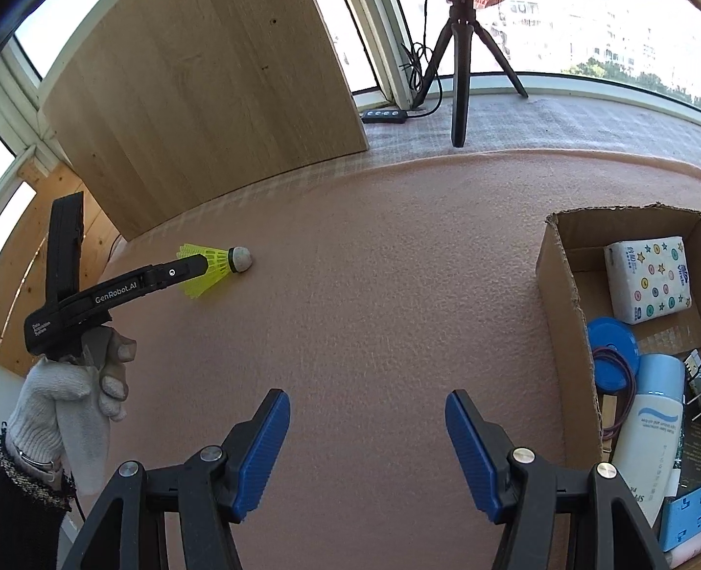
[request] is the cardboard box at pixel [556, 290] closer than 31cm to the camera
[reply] Yes.
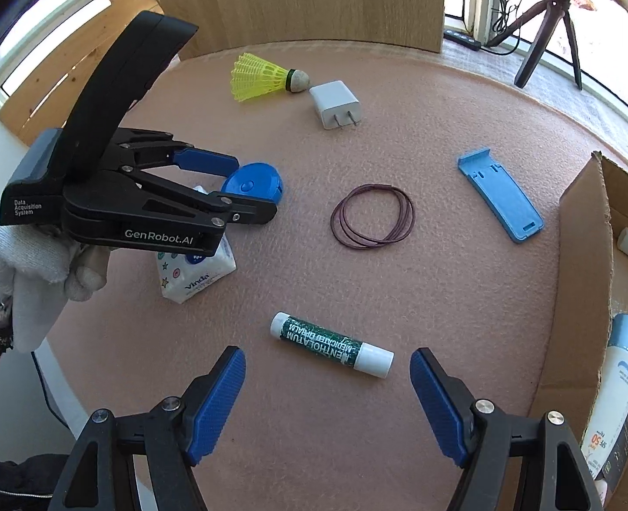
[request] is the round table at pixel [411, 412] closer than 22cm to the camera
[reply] Yes.
